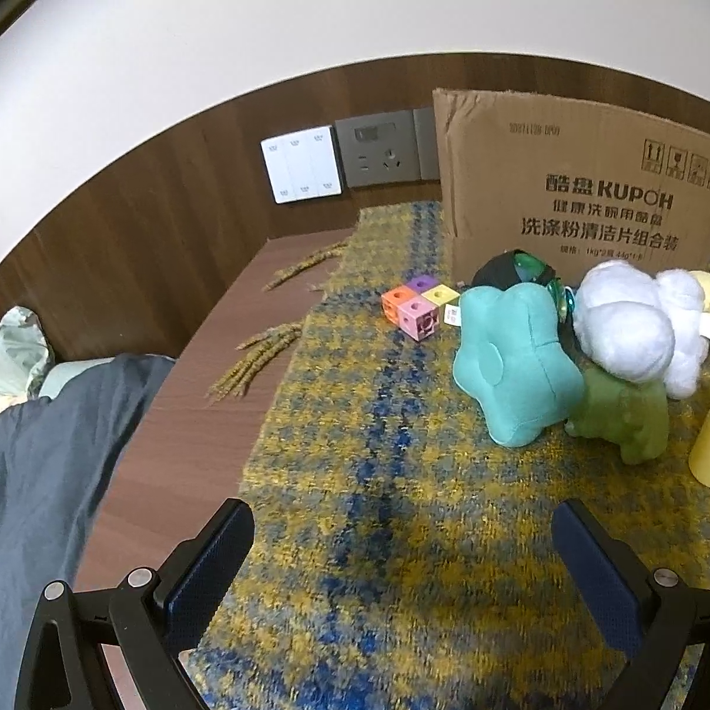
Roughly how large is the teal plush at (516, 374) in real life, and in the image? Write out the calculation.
Actual size ~ 7.4 cm
Edges: (484, 286), (538, 434)
Size in pixels = sqrt((538 - 484)**2 + (434 - 286)**2) = 158 px
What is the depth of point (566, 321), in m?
0.195
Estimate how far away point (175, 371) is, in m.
0.280
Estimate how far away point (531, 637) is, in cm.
11.7
